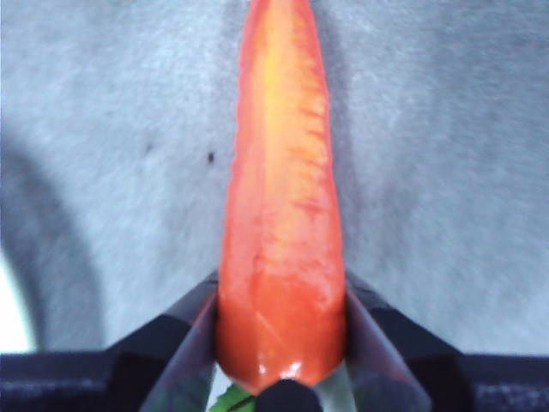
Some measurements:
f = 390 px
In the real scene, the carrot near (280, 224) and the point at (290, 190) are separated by 1.0 centimeters, point to point.
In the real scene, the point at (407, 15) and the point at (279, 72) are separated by 6.1 centimeters, point to point.
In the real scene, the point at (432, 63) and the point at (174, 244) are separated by 11.6 centimeters, point to point.
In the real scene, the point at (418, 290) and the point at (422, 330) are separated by 6.7 centimeters, point to point.
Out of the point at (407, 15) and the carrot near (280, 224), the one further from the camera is the point at (407, 15).
